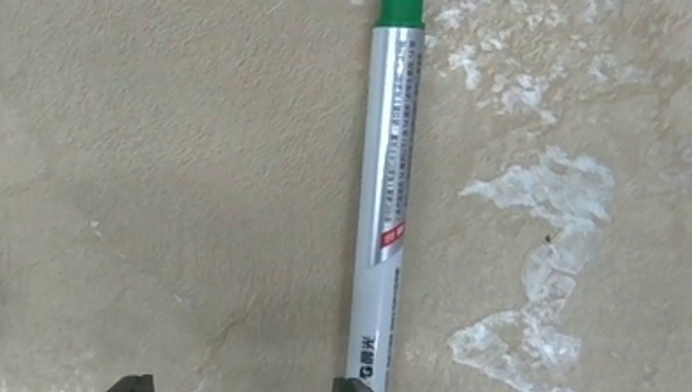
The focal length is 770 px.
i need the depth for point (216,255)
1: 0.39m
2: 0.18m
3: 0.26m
2
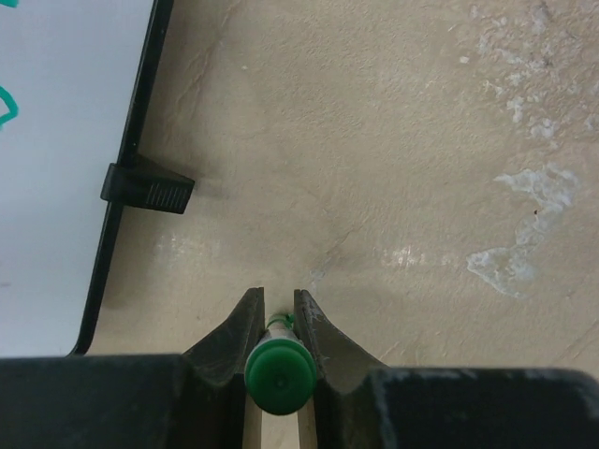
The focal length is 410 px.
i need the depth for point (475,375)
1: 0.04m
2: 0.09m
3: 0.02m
1
